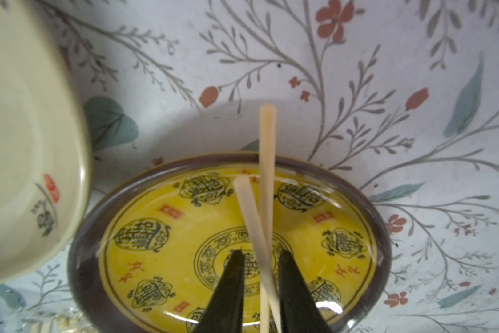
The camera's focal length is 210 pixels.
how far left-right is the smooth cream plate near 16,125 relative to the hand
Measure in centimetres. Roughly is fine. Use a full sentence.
With respect to the gripper tips, the lateral displacement of the smooth cream plate near 16,125 is 9 centimetres left.

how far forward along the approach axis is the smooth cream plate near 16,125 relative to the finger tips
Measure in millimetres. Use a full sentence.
To be level with the smooth cream plate near 16,125, the gripper must still advance 6 millimetres.

